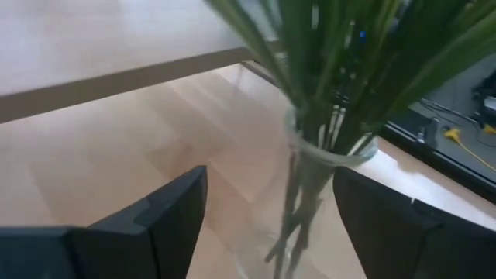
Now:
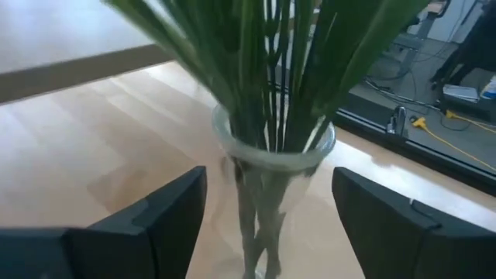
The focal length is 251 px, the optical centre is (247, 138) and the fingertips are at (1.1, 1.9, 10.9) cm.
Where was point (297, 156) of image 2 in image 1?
[342, 156]
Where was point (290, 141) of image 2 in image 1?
[338, 144]
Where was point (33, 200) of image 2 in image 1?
[104, 160]
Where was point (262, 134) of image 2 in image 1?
[317, 134]
